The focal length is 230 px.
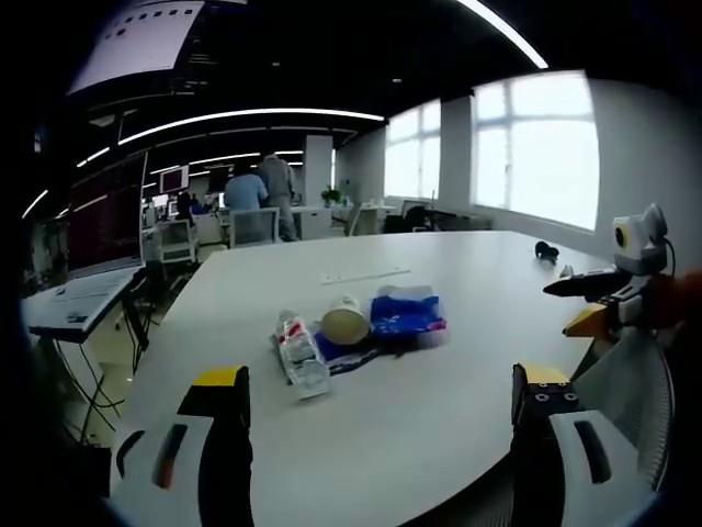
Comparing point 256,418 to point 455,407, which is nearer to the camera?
point 256,418

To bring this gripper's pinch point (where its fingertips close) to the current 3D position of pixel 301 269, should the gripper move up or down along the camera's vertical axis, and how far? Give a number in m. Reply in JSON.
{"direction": "up", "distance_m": 0.058}

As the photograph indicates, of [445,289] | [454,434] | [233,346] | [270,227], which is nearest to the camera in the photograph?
[454,434]

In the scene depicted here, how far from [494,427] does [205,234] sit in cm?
473.3

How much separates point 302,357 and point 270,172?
263.6cm

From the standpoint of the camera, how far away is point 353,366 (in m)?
0.33

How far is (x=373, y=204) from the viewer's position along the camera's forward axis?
12.227ft

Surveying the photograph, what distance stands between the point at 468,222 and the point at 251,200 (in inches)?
96.80

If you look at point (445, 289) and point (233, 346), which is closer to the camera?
point (233, 346)

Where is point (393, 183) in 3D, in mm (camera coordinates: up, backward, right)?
(1750, -4409, 386)

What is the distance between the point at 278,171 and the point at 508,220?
2.78 metres

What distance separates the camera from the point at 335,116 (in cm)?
439.0

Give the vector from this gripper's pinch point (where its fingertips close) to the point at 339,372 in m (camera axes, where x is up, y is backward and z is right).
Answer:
(-0.098, -0.195, -0.048)

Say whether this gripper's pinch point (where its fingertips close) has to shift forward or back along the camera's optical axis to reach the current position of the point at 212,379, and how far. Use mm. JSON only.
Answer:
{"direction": "back", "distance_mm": 47}

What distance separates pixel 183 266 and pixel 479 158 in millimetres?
4172

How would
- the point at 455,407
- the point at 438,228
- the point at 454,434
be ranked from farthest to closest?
the point at 438,228
the point at 455,407
the point at 454,434

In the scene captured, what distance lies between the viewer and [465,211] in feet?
9.60

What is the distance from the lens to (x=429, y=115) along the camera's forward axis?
3183 millimetres

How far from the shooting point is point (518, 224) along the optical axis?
230.2cm

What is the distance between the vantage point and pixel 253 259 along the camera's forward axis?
2.793ft

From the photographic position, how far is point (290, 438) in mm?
202

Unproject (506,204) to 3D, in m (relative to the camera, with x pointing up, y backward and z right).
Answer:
(0.820, -2.440, 1.619)

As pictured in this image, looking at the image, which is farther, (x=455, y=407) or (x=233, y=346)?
(x=233, y=346)

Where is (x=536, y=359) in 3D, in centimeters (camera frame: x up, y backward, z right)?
(-15.7, -32.2, 29.3)

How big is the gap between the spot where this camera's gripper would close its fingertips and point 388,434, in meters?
0.17

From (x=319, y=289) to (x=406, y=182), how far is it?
392.8cm

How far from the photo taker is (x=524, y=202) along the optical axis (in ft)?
7.22
